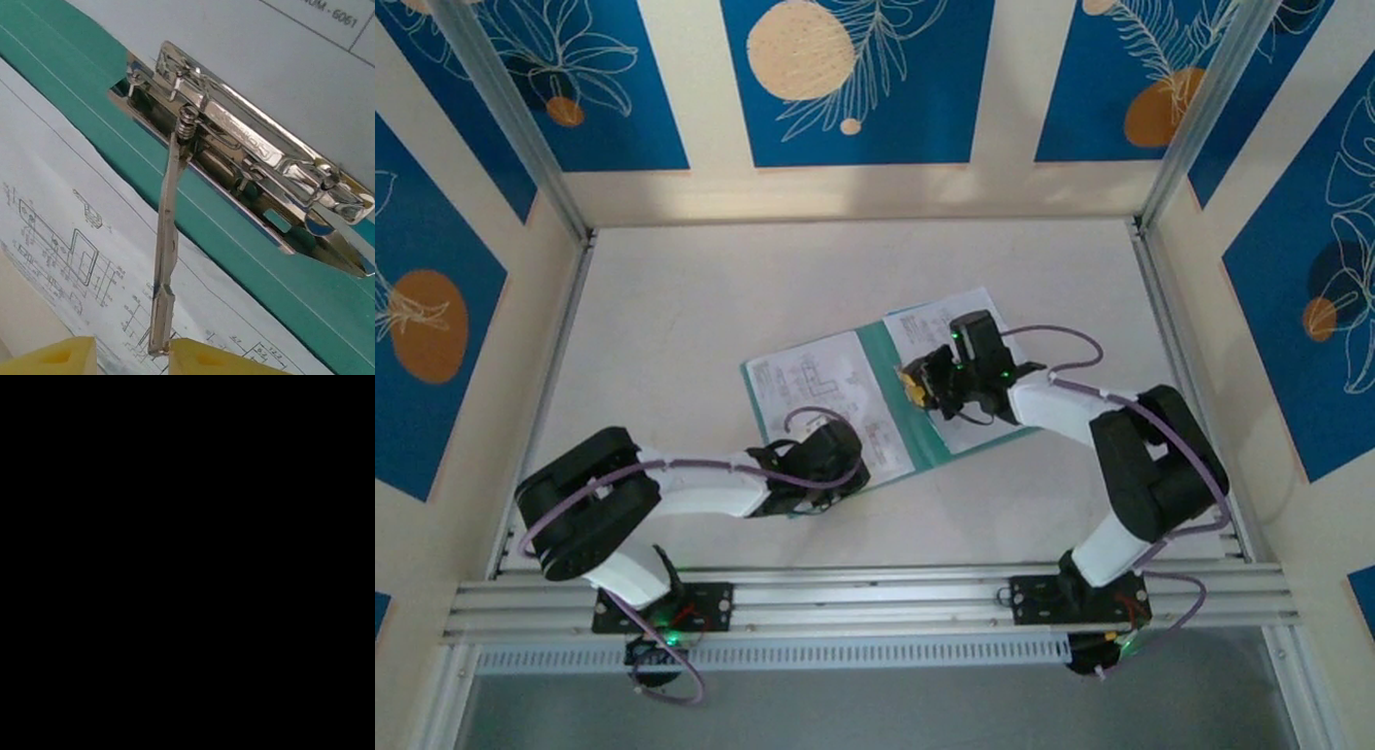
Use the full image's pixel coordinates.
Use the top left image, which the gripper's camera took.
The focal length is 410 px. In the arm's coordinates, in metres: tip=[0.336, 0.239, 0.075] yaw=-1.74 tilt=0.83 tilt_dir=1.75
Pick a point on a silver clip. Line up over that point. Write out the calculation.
Silver clip: pixel (243, 150)
Spot straight below the gripper: (277, 227)
Error right in the image ≈ -0.018 m
Error up in the image ≈ 0.020 m
Image right, in the arm's axes = (cos(yaw), sin(yaw)) = (cos(-1.74), sin(-1.74)) = (-0.168, -0.986)
Image up, in the arm's axes = (-sin(yaw), cos(yaw)) = (0.986, -0.168)
Move = error right * image right + error up * image up = -0.018 * (-0.168, -0.986) + 0.020 * (0.986, -0.168) = (0.023, 0.014) m
Goal = tip + move = (0.336, 0.239) + (0.023, 0.014) = (0.359, 0.253) m
Length of the move = sqrt(0.023^2 + 0.014^2) = 0.027 m
Lined up to begin with (within 0.02 m)? 0.027 >= 0.02, so no
